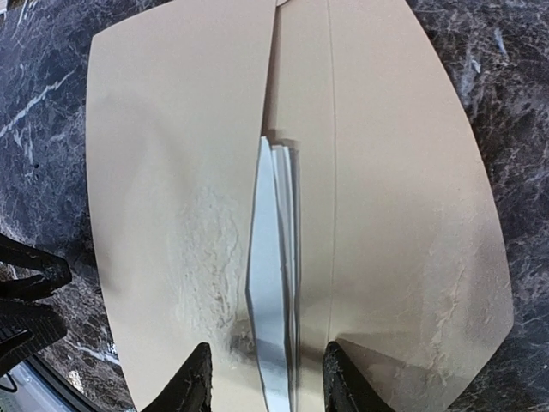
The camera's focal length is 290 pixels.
1. Quick check: fingertips to the envelope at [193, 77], along the approach axis, how far?
Approximately 4.6 centimeters
2. What two moves in the plane perpendicular to the gripper's axis would put the TCP in line with the envelope?
2.7 centimeters to the left, then 8.7 centimeters up
